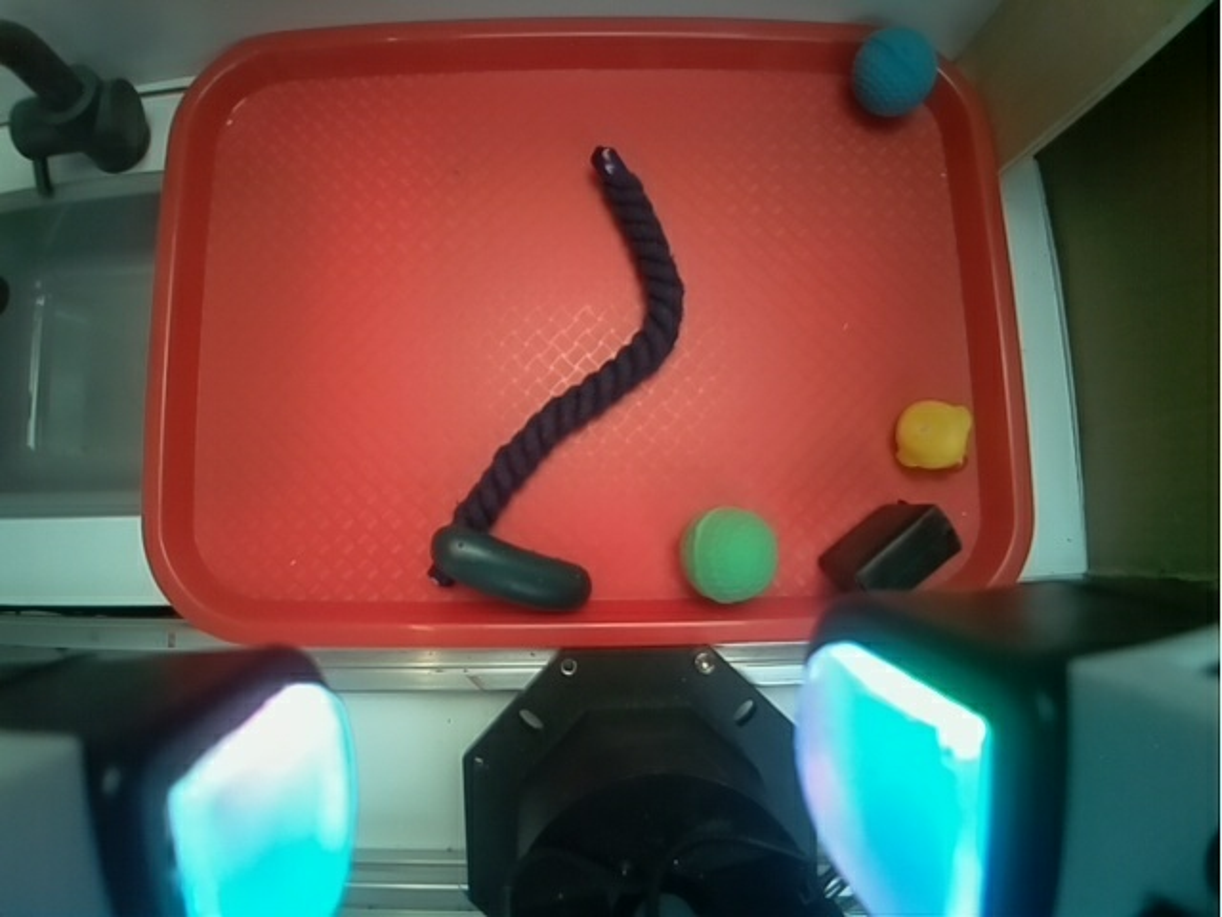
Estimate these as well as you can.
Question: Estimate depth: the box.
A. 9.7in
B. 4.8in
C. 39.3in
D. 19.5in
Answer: A

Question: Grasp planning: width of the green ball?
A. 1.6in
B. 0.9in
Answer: A

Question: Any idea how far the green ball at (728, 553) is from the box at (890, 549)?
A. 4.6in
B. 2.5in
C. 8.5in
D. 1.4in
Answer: B

